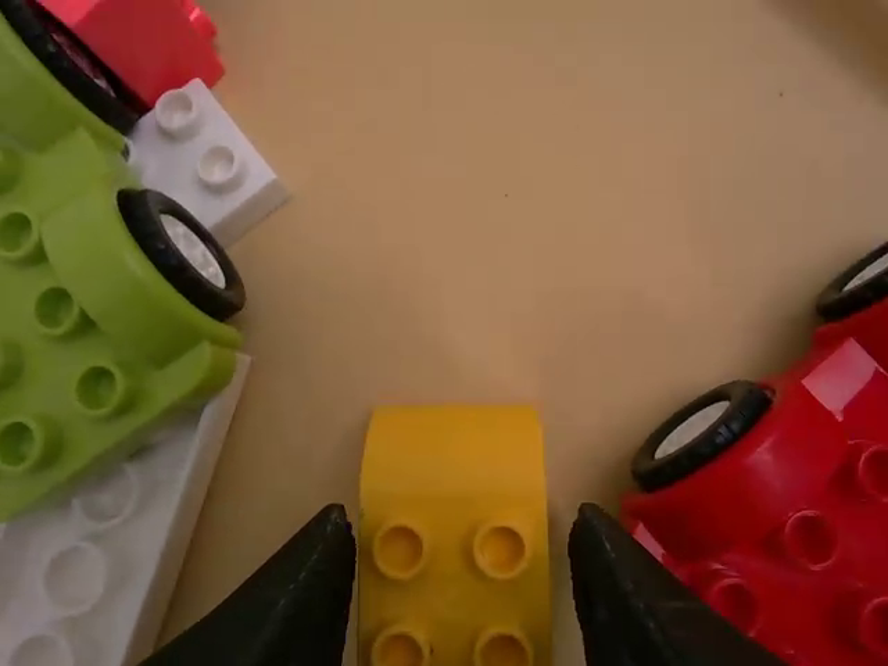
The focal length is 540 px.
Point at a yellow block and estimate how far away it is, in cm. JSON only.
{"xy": [453, 472], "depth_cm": 9.1}
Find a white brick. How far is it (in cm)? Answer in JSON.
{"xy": [208, 160], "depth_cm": 11.3}
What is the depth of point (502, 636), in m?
0.082
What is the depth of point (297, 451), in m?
0.114
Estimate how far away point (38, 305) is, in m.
0.091
